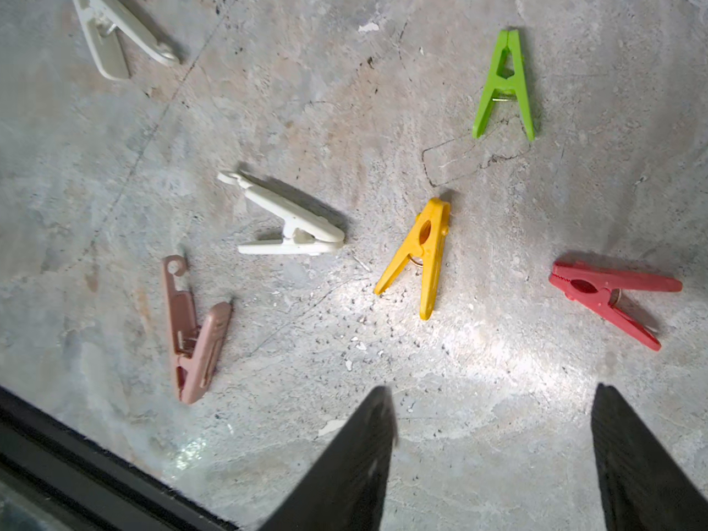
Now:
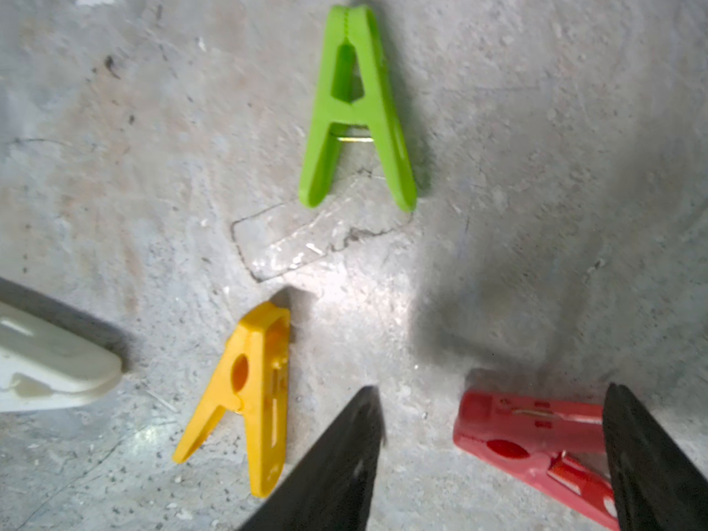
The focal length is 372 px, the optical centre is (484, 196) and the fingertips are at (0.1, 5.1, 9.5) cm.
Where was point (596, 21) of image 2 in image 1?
[642, 38]
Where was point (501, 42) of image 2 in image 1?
[588, 50]
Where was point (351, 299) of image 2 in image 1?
[488, 198]
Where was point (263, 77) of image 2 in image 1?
[452, 68]
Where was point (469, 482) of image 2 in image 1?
[553, 328]
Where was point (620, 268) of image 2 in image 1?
[656, 181]
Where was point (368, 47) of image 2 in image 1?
[518, 50]
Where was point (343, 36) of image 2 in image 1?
[505, 44]
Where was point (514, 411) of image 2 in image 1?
[587, 268]
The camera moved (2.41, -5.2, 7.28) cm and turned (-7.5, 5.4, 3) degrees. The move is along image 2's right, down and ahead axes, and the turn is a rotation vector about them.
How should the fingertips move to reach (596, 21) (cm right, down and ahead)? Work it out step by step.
In image 1: (642, 38)
Lens distortion: small, but non-square pixels can throw off triangulation
Estimated depth: about 9.5 cm
Right of the camera: about 2.8 cm
Down from the camera: about -4.2 cm
Offset = (right, down, depth) - fingertips = (2.8, -4.2, 9.5) - (0.1, 5.1, 9.5) = (2.7, -9.3, 0.0) cm
Would the fingertips close on that exact spot? no
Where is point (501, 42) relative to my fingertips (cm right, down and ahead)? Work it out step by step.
In image 1: (588, 50)
Lens distortion: small, but non-square pixels can throw off triangulation
Estimated depth: about 9.7 cm
Right of the camera: about 0.4 cm
Down from the camera: about -3.8 cm
Offset = (right, down, depth) - fingertips = (0.4, -3.8, 9.7) - (0.1, 5.1, 9.5) = (0.3, -8.9, 0.2) cm
Would the fingertips close on that exact spot? no
